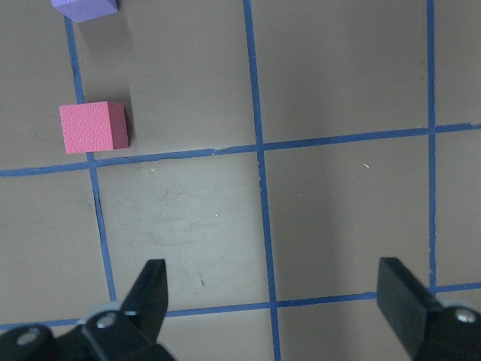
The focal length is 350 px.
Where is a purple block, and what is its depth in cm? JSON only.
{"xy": [79, 14], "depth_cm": 44.6}
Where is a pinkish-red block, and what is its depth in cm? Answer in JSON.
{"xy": [94, 127], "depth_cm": 43.0}
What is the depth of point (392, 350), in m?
0.543
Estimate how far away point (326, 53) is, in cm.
47.2
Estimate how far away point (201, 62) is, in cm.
47.5
